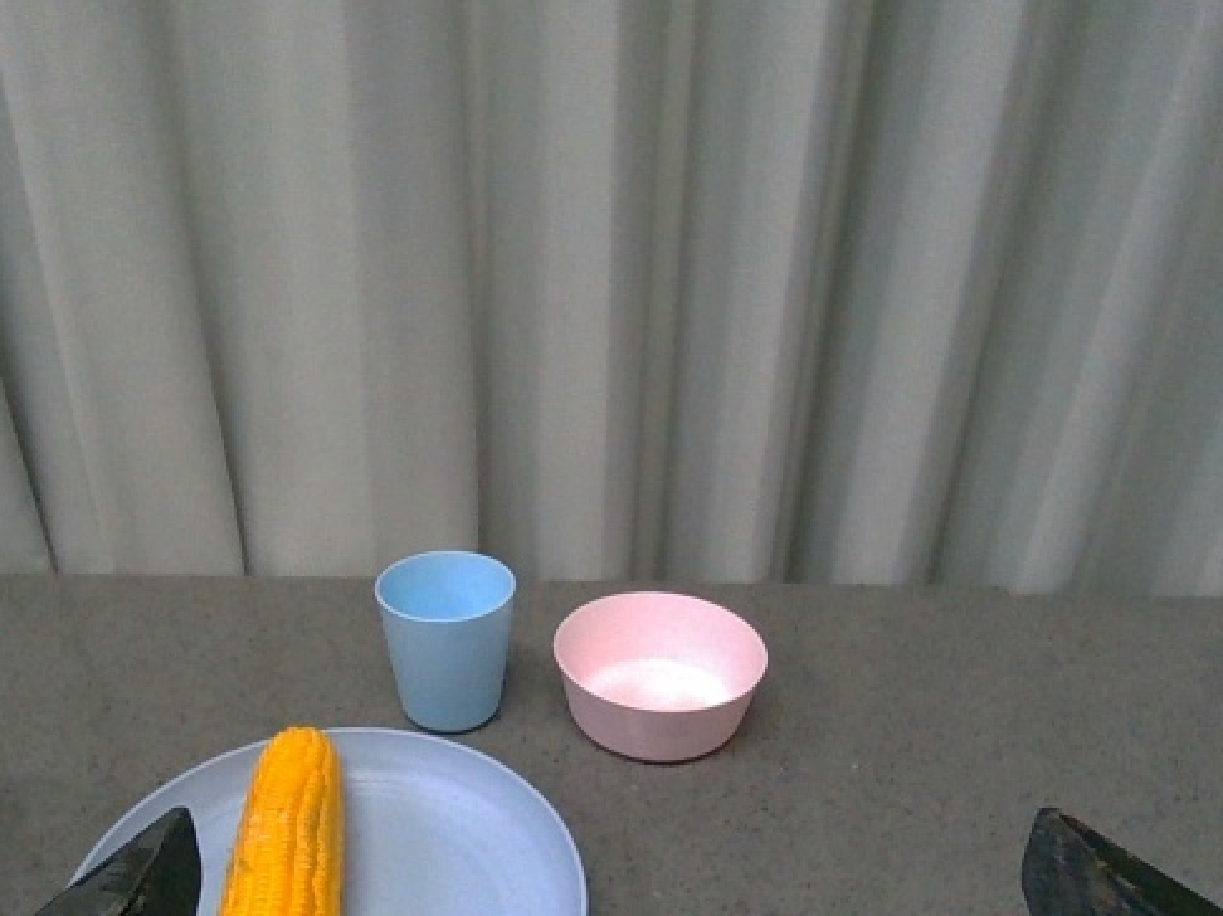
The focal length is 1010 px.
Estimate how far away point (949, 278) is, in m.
0.619
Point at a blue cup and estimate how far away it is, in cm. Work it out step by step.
Position in the image: (444, 597)
Edge pixels: (388, 641), (507, 641)
Size in pixels = 507 - 388 = 119 px
Real size ~ 6.4 cm
Distance from the camera = focal length * real size / size in pixels = 1010 * 6.4 / 119 = 54.3 cm
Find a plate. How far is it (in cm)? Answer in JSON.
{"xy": [466, 879], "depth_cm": 46.6}
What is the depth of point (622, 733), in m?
0.540
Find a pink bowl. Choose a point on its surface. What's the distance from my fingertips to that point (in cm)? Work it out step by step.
Where the fingertips would meet: pixel (589, 833), depth ~ 10.0 cm
Pink bowl: pixel (663, 670), depth ~ 61.4 cm
Ahead = object depth - fingertip depth = 61.4 - 10.0 = 51.4 cm
Right of the fingertips ~ 8.5 cm
Down from the fingertips ~ 1.5 cm
Total distance = sqrt(ahead**2 + right**2 + down**2) = sqrt(51.4**2 + 8.5**2 + 1.5**2) = 52.1 cm
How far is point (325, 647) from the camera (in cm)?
64.8
